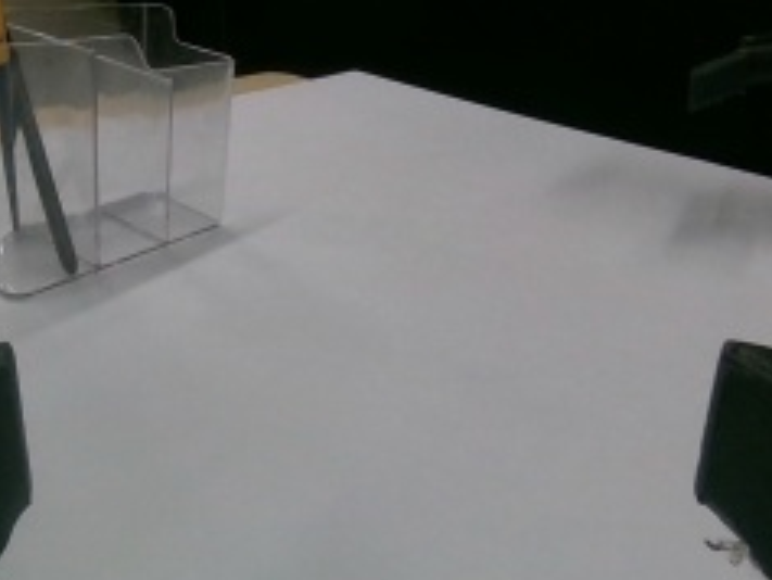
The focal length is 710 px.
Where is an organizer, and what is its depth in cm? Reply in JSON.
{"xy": [125, 86], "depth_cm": 28.7}
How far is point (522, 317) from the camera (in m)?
0.329
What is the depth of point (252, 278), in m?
0.330
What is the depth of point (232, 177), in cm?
43.8
